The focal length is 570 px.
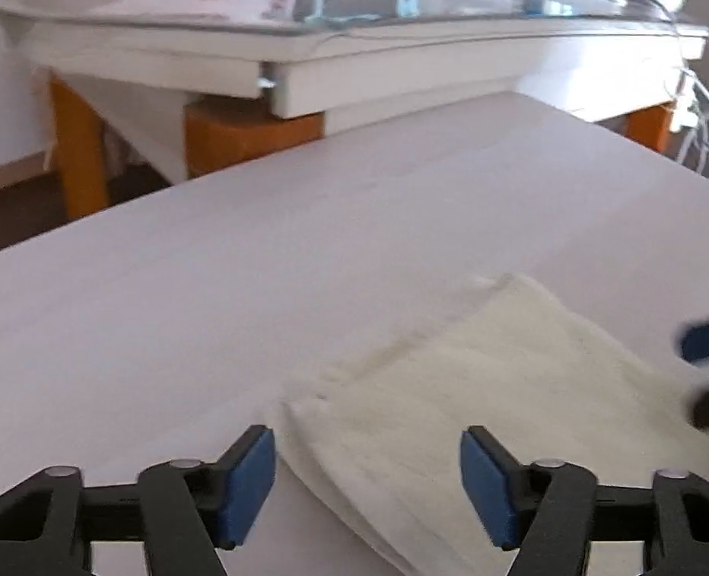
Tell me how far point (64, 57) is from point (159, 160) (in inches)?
5.10

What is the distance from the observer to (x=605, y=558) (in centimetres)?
16.5

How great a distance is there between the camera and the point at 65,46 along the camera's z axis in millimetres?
394

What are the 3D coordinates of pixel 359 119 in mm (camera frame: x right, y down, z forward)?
(4, -133, 436)

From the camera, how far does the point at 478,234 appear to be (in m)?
0.323

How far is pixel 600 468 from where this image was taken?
0.635 feet

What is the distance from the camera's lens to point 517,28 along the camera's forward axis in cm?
47.6

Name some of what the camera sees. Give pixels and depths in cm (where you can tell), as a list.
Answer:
- cream towel (509, 392): 22.1 cm
- glass-topped side table (351, 2)
- pale table (136, 316): 25.2 cm

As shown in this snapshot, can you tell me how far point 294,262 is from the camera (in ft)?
0.957

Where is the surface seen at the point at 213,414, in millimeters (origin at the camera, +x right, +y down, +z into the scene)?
(-54, 48, 210)

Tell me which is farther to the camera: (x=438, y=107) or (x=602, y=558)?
(x=438, y=107)

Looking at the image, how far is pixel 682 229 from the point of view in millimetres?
352

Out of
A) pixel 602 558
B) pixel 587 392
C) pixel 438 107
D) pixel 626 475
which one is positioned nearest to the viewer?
pixel 602 558

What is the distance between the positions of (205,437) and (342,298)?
9.9cm

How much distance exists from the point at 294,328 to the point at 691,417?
169 mm

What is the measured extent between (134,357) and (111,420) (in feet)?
0.115

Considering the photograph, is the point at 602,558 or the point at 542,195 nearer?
the point at 602,558

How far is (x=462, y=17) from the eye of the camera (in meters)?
0.428
